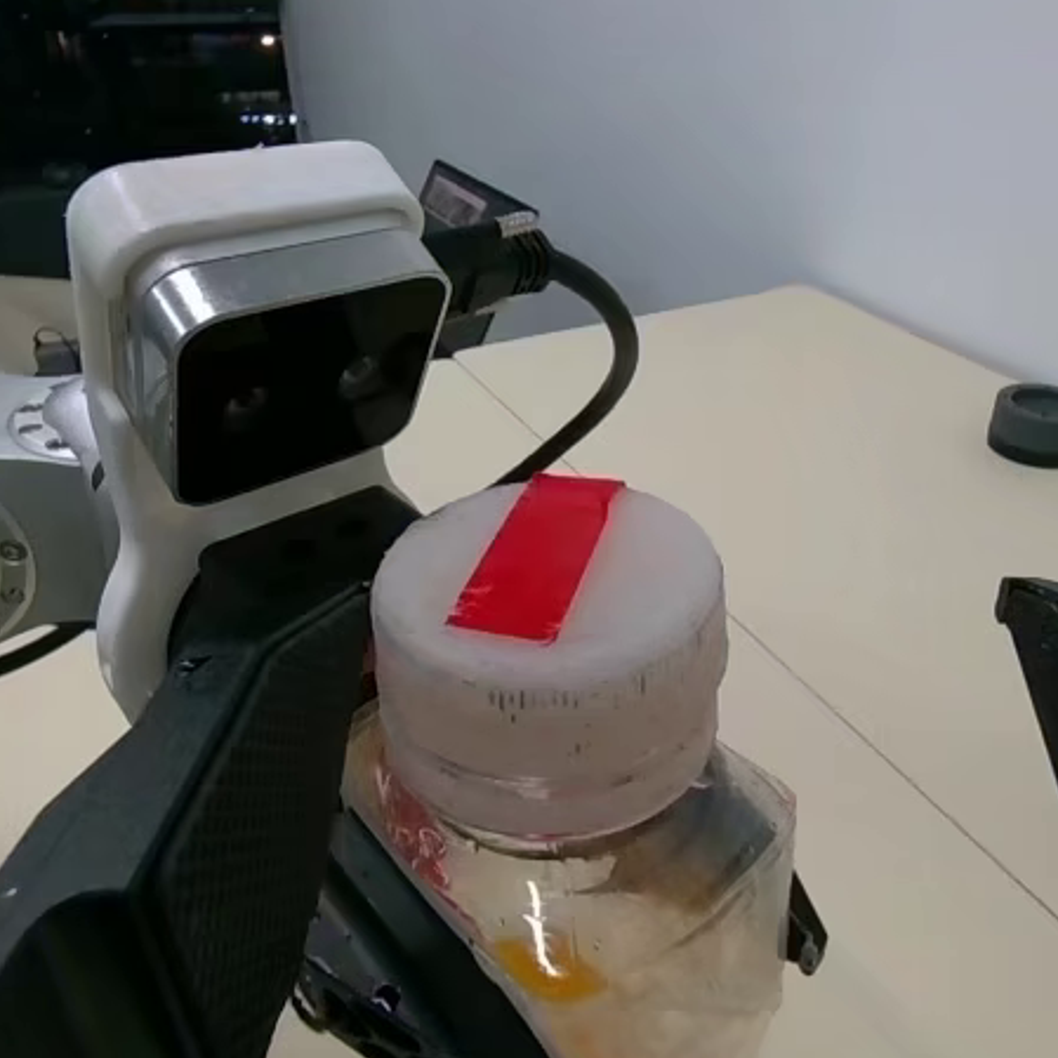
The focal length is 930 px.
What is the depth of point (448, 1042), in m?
0.111
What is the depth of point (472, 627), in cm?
9.5
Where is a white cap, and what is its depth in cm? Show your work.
Position in the image: (547, 639)
Edges: (378, 660), (724, 660)
Span in pixels = 724 - 378 = 346 px
Real span ≈ 3.8 cm
Distance = focal length * real span / span in pixels = 930 * 3.8 / 346 = 10.2 cm
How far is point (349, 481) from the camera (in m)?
0.171
